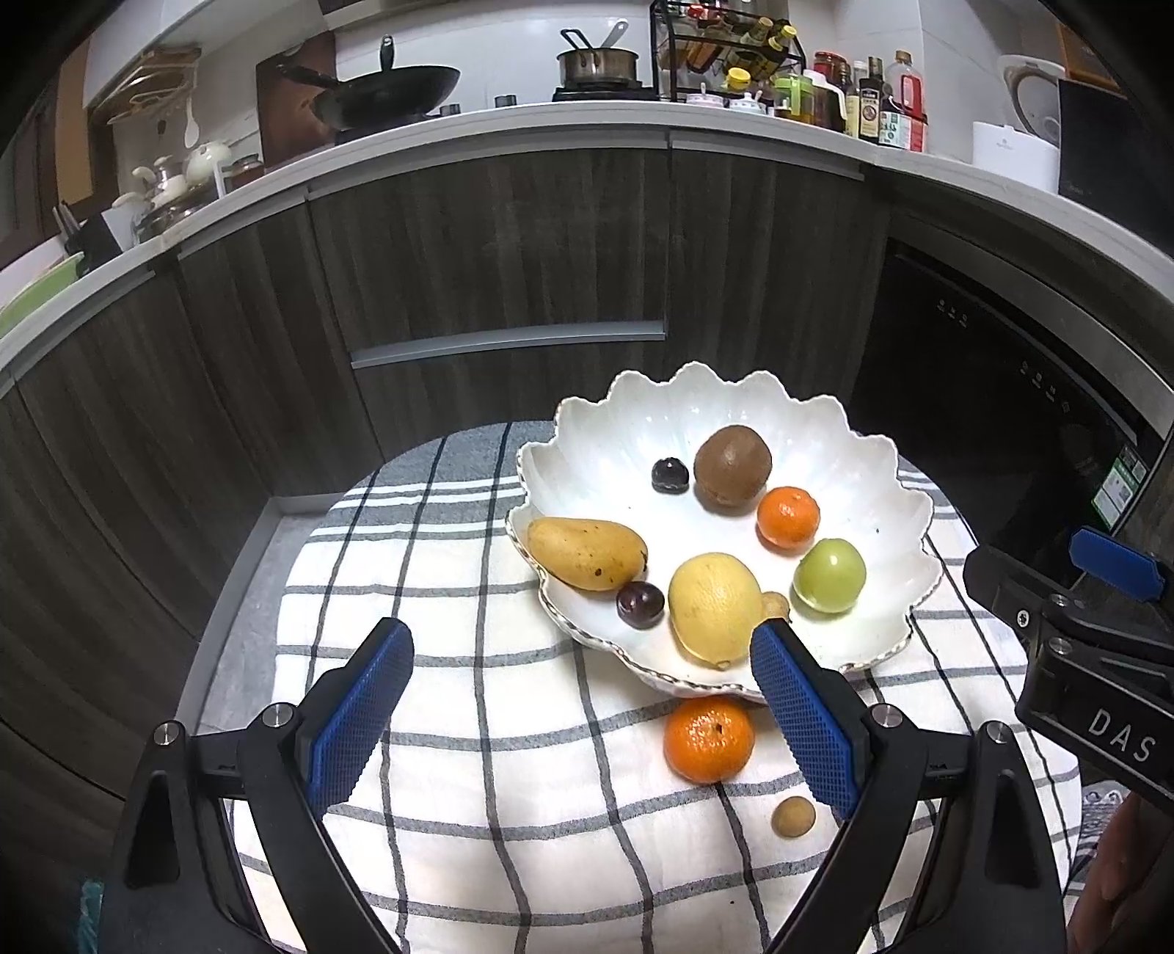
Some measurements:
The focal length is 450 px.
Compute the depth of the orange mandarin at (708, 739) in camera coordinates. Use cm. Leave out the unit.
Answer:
18.9
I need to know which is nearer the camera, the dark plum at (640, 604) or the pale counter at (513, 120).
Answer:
dark plum
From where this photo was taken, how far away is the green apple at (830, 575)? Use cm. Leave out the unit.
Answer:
23.9
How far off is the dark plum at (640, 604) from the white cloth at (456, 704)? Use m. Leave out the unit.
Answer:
0.126
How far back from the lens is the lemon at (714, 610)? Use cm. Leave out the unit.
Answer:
22.4
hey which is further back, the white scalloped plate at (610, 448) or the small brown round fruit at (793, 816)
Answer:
white scalloped plate
